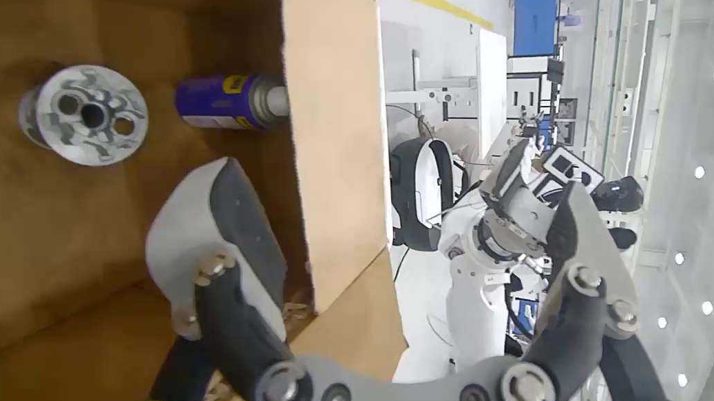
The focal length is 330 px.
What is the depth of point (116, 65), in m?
0.23
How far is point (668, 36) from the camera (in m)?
5.49
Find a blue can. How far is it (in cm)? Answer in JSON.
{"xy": [225, 102], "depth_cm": 24.6}
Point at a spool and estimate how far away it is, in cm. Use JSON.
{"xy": [84, 123], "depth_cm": 18.7}
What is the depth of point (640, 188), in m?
1.78
